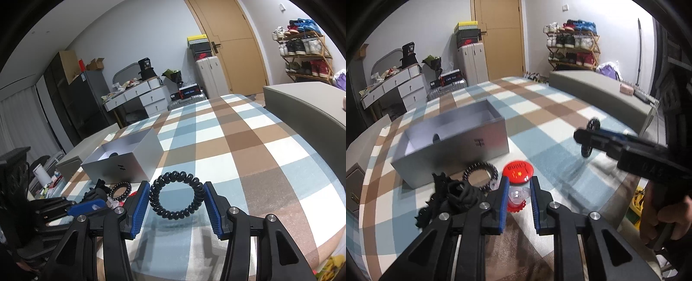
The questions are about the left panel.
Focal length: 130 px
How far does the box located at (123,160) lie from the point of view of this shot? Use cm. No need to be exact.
About 21 cm.
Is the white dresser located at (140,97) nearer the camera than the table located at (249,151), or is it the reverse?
Closer: the table
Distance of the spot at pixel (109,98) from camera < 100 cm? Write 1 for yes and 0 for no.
0
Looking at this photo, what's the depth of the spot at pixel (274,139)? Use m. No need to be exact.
Roughly 0.19 m from the viewpoint.
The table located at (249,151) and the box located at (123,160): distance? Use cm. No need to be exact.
About 21 cm.
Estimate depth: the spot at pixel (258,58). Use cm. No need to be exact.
I'd estimate 154 cm.
